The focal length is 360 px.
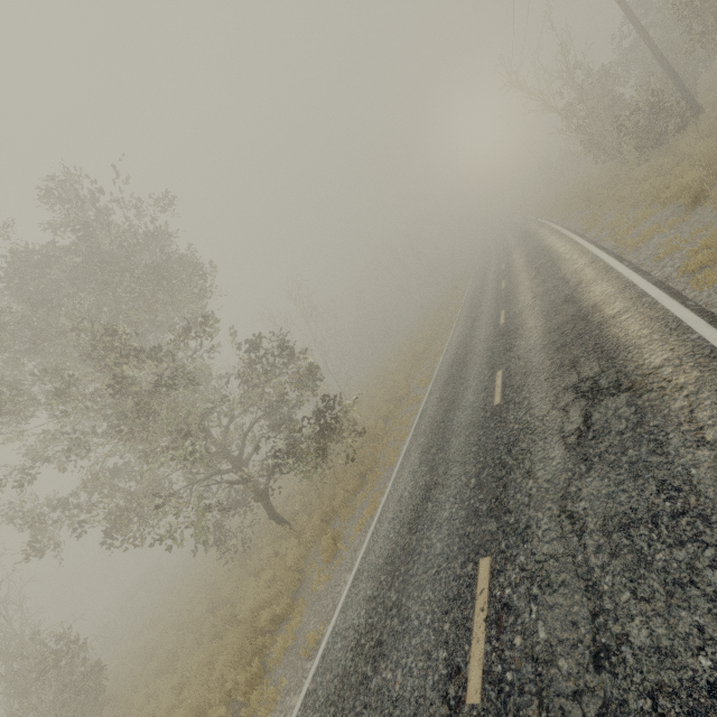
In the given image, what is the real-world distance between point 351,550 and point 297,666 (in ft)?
8.27

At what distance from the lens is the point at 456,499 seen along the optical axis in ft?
21.4

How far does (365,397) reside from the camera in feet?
85.0

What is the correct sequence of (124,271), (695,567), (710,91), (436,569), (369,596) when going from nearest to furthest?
(695,567) → (436,569) → (369,596) → (124,271) → (710,91)

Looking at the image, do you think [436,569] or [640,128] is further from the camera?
[640,128]

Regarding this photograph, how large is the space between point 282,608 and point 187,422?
17.4 ft

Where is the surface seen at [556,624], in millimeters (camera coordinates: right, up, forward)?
(1927, -2593, 3494)

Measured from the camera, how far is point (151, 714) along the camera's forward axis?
9.66 meters

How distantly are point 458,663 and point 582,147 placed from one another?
2769cm

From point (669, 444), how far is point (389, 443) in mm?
9838

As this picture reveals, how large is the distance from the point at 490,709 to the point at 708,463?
3232 millimetres

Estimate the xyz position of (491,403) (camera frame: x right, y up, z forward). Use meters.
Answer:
(3.16, -1.08, 8.53)

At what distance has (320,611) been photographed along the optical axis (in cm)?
768

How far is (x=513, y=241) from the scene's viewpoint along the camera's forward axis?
30.3 meters

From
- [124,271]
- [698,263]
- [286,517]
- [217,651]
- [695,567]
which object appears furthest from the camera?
[286,517]

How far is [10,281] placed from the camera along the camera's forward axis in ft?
35.3

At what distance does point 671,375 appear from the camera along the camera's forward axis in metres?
4.98

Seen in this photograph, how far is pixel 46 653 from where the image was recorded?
520 inches

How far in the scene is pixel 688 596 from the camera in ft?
9.57

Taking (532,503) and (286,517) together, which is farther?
(286,517)

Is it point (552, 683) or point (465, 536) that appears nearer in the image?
point (552, 683)

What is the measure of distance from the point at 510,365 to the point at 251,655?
9189 millimetres
